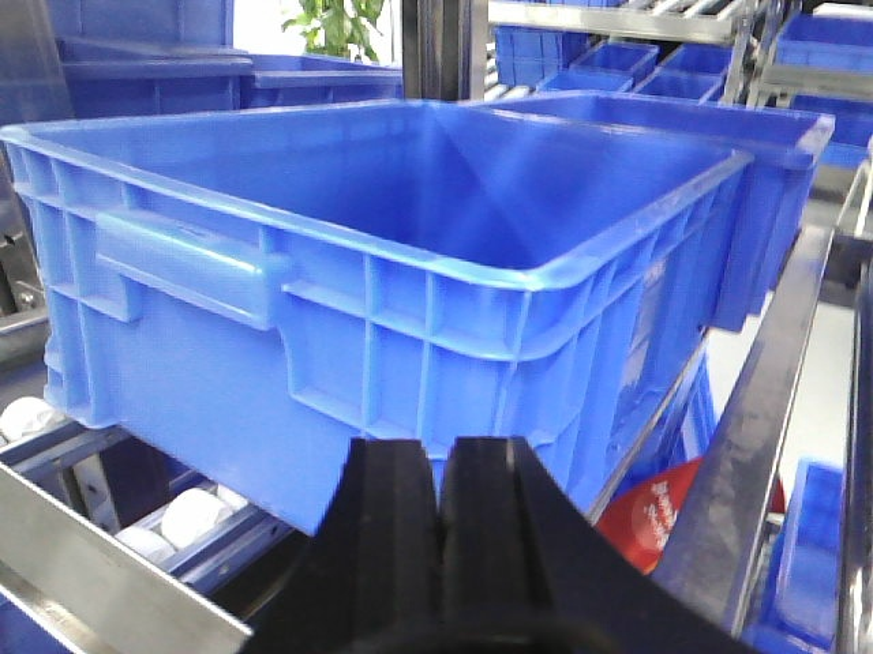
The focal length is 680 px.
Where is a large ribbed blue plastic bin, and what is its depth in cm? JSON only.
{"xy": [280, 285], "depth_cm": 26.1}
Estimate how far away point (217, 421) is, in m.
0.332
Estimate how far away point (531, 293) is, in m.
0.222
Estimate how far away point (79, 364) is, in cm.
38.2
